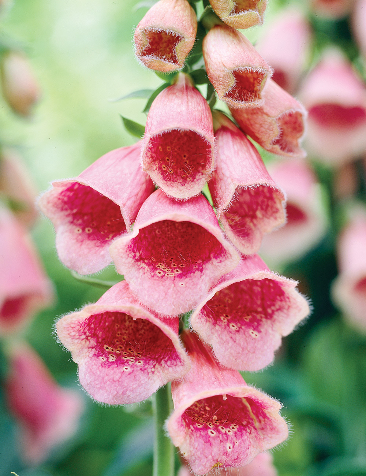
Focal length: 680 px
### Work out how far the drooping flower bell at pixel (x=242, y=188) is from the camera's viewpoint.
0.230 m

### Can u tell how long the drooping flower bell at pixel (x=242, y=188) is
0.045 m

